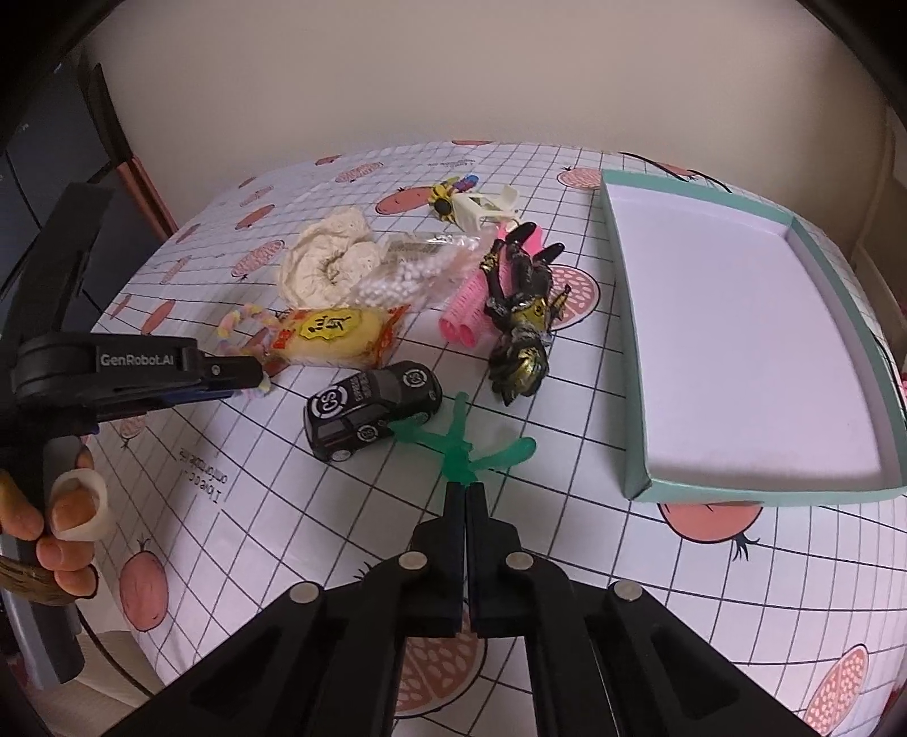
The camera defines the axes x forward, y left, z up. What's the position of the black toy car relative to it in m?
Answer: 0.155, 0.051, -0.007
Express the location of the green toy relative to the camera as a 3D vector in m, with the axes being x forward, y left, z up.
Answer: 0.157, 0.000, -0.031
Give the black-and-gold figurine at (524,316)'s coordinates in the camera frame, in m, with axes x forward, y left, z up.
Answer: 0.166, -0.032, 0.042
